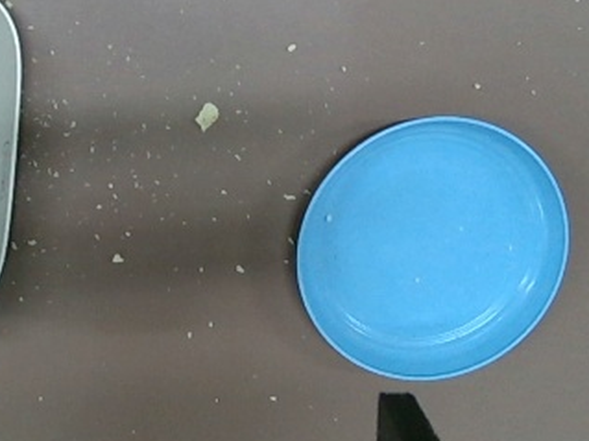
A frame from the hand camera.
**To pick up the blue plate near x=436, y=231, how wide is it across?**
Around 0.199 m, I'd say.

